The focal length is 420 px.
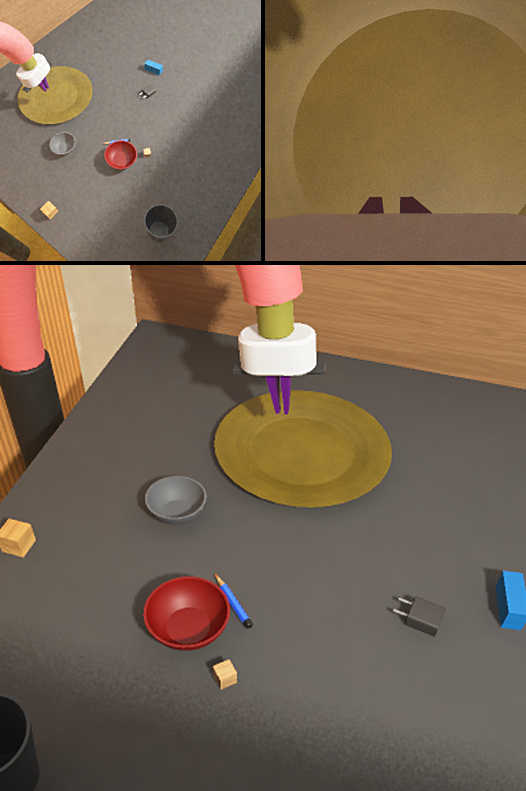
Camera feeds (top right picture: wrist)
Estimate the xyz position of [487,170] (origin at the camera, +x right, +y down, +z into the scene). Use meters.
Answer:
(0.055, 0.024, 0.251)

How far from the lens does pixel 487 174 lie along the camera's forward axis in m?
0.25

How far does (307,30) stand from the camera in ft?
0.68

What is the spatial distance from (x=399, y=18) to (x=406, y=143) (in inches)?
2.70

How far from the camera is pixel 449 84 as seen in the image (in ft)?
0.77

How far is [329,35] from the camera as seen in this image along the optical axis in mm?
213

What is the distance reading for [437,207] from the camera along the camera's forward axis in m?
0.25

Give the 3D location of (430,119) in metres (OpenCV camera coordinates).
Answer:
(0.020, -0.006, 0.237)

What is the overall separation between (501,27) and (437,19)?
0.119 ft

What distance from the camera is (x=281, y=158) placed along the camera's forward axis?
0.736 feet

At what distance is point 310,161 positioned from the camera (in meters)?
0.23

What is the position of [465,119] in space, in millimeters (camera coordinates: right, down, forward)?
(40, -6, 240)

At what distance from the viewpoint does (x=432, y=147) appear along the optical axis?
24.1cm

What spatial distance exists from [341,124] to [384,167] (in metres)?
0.04

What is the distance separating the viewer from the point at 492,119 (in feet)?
0.80
